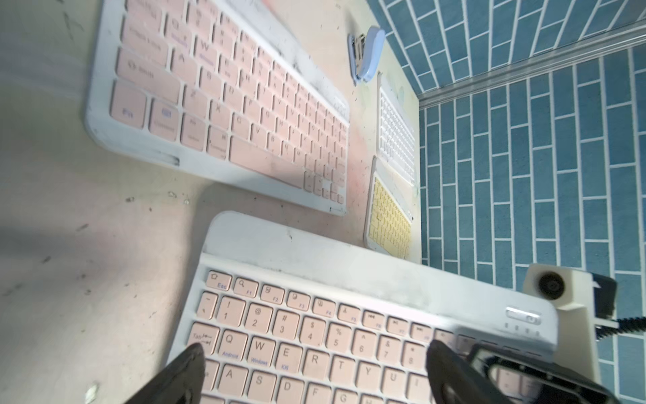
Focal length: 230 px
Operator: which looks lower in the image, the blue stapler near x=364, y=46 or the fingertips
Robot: The fingertips are lower in the image.
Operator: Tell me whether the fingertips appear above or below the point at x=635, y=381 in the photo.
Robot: In the photo, the fingertips are above the point at x=635, y=381.
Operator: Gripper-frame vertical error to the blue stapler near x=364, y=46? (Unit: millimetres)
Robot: The gripper should go 141 millimetres up.
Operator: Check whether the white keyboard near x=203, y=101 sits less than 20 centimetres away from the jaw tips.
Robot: Yes.
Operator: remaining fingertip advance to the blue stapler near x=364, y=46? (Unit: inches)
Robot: Still 12.3 inches.
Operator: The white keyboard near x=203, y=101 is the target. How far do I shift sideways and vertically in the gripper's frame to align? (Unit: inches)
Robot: It's 2.9 inches left and 3.3 inches up.
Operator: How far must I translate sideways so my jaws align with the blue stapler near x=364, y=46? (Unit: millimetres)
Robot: Around 66 millimetres right.
